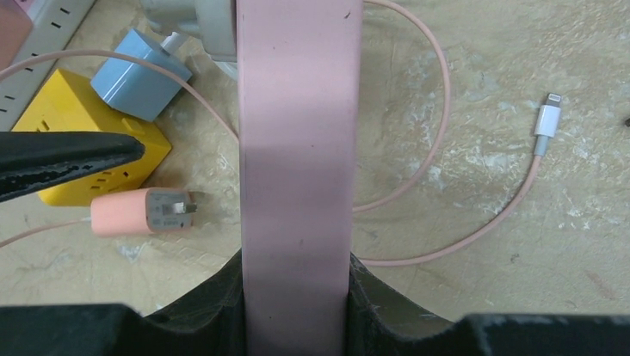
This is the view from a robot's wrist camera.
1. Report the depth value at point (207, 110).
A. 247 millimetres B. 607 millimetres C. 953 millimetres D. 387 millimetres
A
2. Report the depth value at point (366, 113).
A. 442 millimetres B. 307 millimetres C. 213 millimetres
C
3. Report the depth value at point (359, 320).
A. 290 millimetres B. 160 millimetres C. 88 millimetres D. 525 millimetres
C
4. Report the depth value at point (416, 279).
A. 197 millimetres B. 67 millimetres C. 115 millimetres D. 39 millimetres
A
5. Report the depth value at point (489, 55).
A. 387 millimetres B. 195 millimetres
B
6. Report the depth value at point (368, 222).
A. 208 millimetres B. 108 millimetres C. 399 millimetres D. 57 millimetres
A
